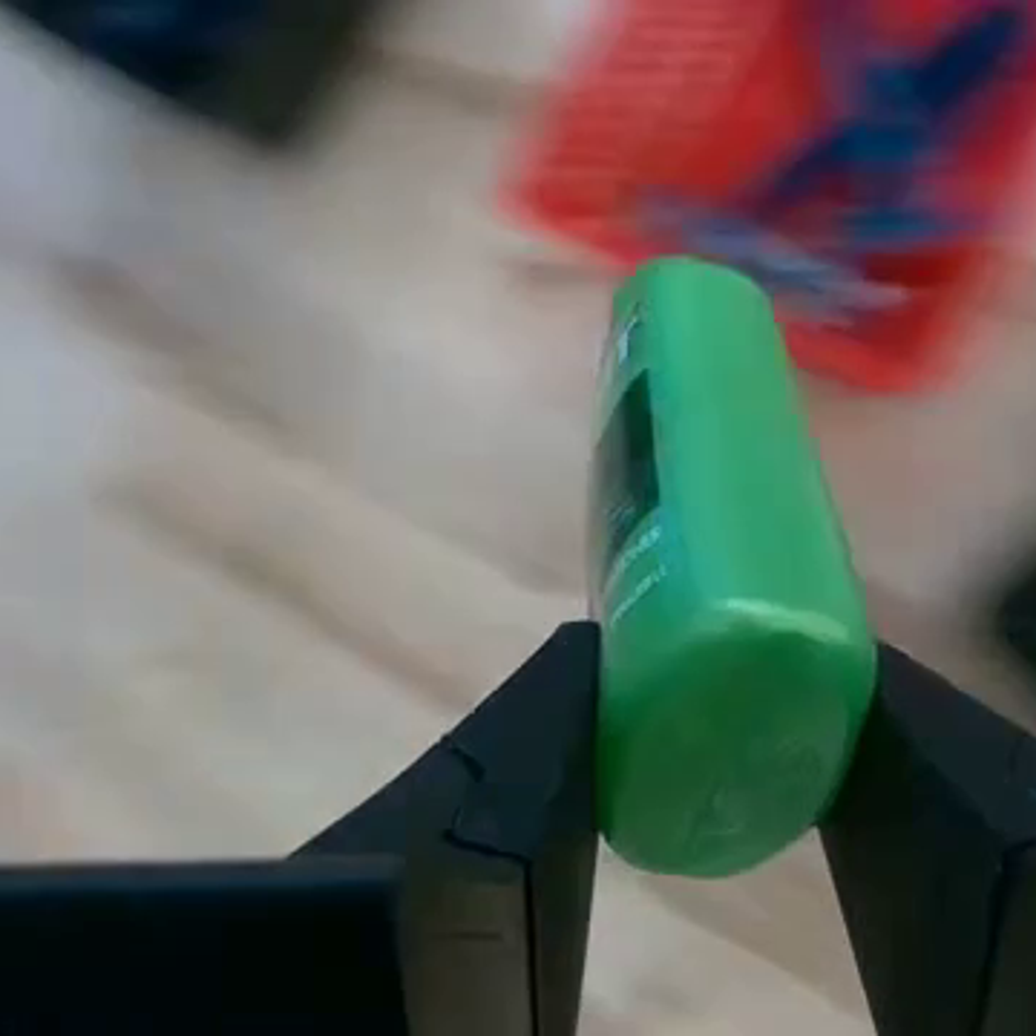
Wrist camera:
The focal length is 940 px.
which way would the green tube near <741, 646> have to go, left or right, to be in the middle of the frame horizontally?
left
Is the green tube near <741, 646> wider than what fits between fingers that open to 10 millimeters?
Yes.
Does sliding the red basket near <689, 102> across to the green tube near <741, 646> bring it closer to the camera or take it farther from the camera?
closer
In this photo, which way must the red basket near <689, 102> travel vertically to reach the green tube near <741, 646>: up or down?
down
